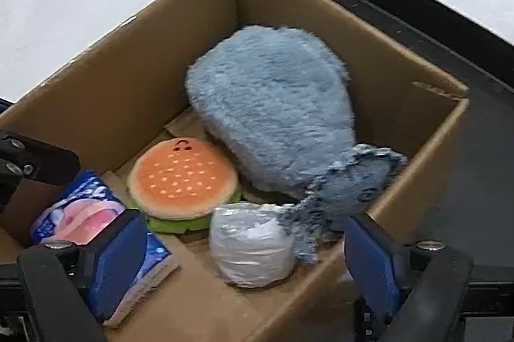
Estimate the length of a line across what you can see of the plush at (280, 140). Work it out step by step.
Real size ≈ 6.8 cm
Endpoints: (240, 170), (348, 92)
Size in the image = √((348 − 240)² + (170 − 92)²) = 133 px
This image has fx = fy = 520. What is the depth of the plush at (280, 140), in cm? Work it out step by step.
Depth = focal length × real size / size in the image = 520 × 6.8 / 133 = 26.6 cm
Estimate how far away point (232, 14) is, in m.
0.310
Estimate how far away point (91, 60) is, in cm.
24.6
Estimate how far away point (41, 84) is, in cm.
23.5
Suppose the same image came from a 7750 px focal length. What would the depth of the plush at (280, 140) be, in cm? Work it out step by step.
Depth = focal length × real size / size in the image = 7750 × 6.8 / 133 = 396.2 cm
